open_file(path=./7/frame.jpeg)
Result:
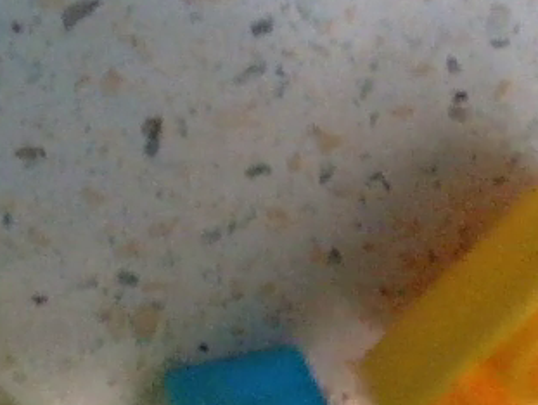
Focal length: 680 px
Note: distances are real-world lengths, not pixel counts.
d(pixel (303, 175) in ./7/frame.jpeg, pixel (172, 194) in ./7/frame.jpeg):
1.5 cm
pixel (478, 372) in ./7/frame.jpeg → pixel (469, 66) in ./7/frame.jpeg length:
3.3 cm
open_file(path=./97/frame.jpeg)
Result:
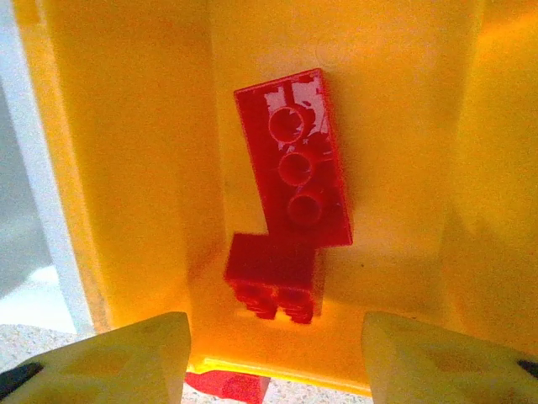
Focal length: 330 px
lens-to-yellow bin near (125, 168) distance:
9.4 cm
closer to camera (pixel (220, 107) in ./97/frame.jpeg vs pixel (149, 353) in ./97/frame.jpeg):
pixel (149, 353) in ./97/frame.jpeg
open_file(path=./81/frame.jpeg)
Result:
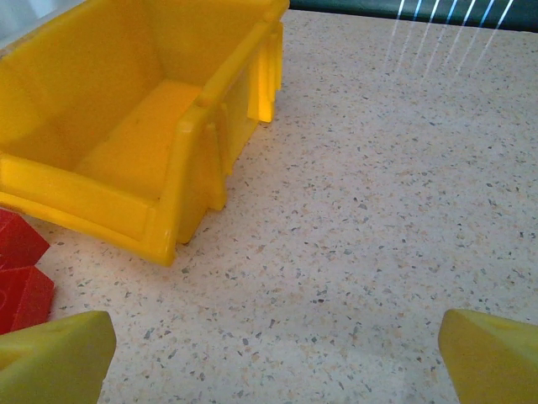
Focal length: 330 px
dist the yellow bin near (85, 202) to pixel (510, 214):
24.6 cm
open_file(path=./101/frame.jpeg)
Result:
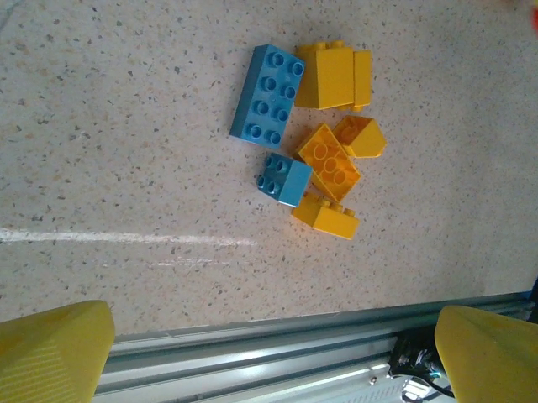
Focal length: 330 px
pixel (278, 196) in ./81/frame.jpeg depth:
21.4 cm
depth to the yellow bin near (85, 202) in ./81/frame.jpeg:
16.1 cm
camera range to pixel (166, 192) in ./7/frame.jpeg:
7.2 cm
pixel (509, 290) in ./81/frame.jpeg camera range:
17.5 cm
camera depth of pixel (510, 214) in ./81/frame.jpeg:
20.5 cm
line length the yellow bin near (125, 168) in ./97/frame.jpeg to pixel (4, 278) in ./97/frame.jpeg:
14.3 cm
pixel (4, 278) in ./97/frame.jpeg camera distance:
17.9 cm
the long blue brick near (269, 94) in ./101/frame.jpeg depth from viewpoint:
22.0 cm
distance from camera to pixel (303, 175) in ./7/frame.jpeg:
7.7 cm
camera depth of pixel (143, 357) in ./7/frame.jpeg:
8.3 cm
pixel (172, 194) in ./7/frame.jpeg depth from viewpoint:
7.2 cm
